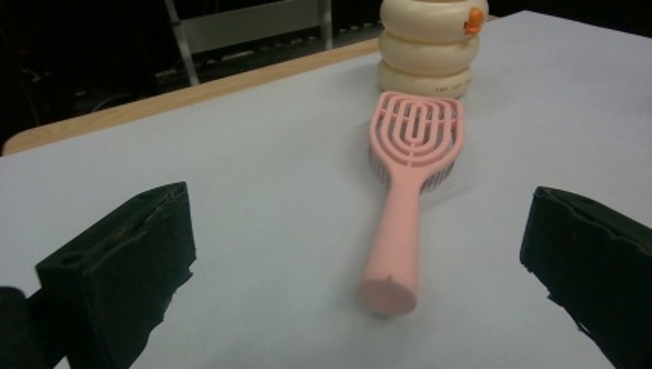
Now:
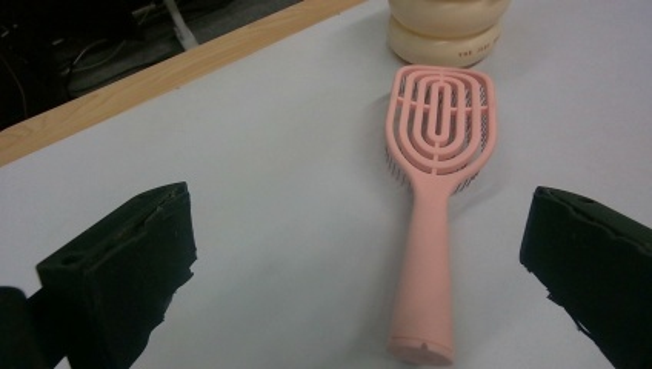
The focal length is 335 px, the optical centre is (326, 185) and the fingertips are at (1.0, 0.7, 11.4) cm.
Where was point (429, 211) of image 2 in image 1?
[403, 192]
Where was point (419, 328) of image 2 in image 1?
[386, 265]
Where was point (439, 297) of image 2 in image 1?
[405, 247]
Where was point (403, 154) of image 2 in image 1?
[384, 150]
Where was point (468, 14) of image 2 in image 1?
[444, 56]
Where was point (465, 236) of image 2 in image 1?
[436, 222]
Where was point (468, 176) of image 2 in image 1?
[439, 168]
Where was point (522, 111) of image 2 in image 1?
[490, 135]
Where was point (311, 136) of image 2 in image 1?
[304, 145]
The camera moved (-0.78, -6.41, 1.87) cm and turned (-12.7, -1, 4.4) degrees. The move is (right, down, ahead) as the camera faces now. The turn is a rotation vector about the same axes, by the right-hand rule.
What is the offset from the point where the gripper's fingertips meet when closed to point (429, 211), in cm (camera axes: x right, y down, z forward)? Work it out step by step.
In image 1: (403, 192)
Lens distortion: small
Without the rotation = (403, 192) rotated by (12.7, 1, -4.4) degrees = (408, 110)
Disparity in y = 110 − 211 = -101 px
Pixels from centre = 110 − 185 = -75 px
Depth = (focal length × move down − pixels from centre × move ahead) / disparity = (335 × (-6.41) − (-75) × 1.87) / (-101) = (-2147.35 − (-140.25)) / (-101) = -2007.1 / (-101) = 19.9 cm
Right of the camera = (x − centre x) × depth / focal length = (429 − 326) × 19.9 / 335 = 6.1 cm
Down from the camera = (y − centre y) × depth / focal length = (211 − 185) × 19.9 / 335 = 1.5 cm
Offset = (right, down, depth) − fingertips = (6.1, 1.5, 19.9) − (1.0, 0.7, 11.4) = (5.1, 0.8, 8.5) cm
Between the fingers? no
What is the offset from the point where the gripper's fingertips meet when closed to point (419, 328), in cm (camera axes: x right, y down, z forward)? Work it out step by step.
In image 1: (386, 265)
Lens distortion: small
Without the rotation = (386, 265) rotated by (12.7, 1, -4.4) degrees = (393, 185)
Disparity in y = 185 − 328 = -143 px
Pixels from centre = 185 − 185 = 0 px
Depth = (focal length × move down − pixels from centre × move ahead) / disparity = (335 × (-6.41) − 0 × 1.87) / (-143) = (-2147.35 − 0) / (-143) = -2147.35 / (-143) = 15.0 cm
Right of the camera = (x − centre x) × depth / focal length = (419 − 326) × 15.0 / 335 = 4.2 cm
Down from the camera = (y − centre y) × depth / focal length = (328 − 185) × 15.0 / 335 = 6.4 cm
Offset = (right, down, depth) − fingertips = (4.2, 6.4, 15.0) − (1.0, 0.7, 11.4) = (3.2, 5.7, 3.6) cm
Between the fingers? no
